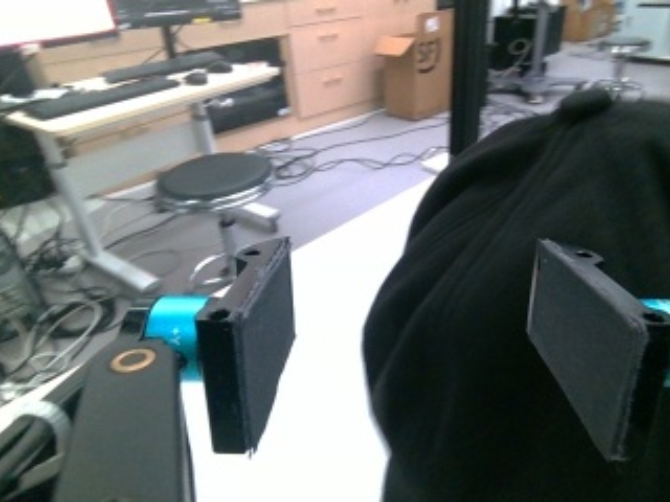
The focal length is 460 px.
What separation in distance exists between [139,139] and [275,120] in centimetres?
121.2

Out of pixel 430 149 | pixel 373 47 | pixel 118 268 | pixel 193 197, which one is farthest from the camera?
pixel 373 47

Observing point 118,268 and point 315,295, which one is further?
point 118,268

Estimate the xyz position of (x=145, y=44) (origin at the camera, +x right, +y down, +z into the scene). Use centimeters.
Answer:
(-87.0, -95.3, 215.7)

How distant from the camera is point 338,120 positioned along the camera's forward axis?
318.0 cm

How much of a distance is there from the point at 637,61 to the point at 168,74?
3.938m

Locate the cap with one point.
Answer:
(595,210)

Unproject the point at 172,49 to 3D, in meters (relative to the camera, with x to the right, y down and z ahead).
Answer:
(-0.658, -0.826, 1.901)

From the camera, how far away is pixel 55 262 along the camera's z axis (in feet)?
5.907

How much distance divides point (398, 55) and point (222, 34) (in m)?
1.094

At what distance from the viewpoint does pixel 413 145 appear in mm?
2701

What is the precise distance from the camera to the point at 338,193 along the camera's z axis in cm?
220.4

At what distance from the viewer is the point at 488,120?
2996mm

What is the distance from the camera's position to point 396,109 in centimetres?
321.1

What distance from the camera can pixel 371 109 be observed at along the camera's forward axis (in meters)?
3.313

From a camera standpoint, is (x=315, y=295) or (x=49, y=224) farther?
(x=49, y=224)

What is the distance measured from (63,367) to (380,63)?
8.880 ft

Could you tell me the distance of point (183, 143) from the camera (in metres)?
1.964
